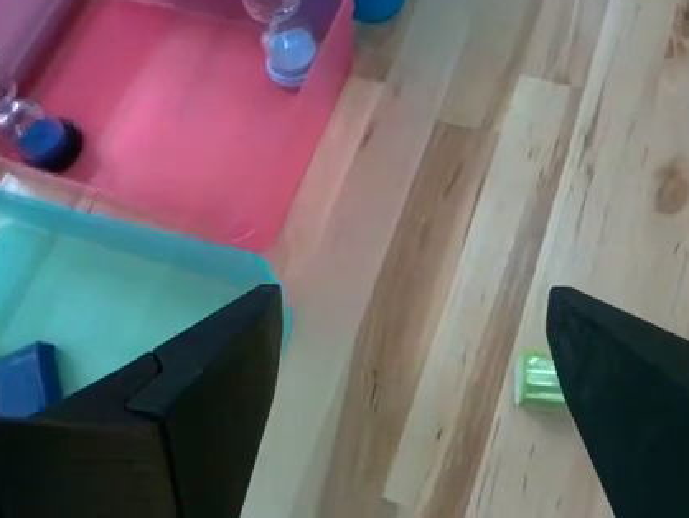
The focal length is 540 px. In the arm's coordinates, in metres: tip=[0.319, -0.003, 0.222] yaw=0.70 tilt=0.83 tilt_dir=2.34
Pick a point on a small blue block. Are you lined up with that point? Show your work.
Small blue block: pixel (25, 380)
Going straight down, the gripper lands at: (413, 438)
Error right in the picture ≈ -0.233 m
Error up in the picture ≈ 0.033 m
Picture right, in the arm's axes = (cos(yaw), sin(yaw)) = (cos(0.70), sin(0.70)) = (0.765, 0.644)
Picture up, in the arm's axes = (-sin(yaw), cos(yaw)) = (-0.644, 0.765)
Move = error right * picture right + error up * picture up = -0.233 * (0.765, 0.644) + 0.033 * (-0.644, 0.765) = (-0.199, -0.125) m
Target = tip + move = (0.319, -0.003) + (-0.199, -0.125) = (0.120, -0.128) m
Length of the move = sqrt((-0.199)^2 + (-0.125)^2) = 0.235 m
Lined up (within 0.02 m)? 0.235 >= 0.02, so no
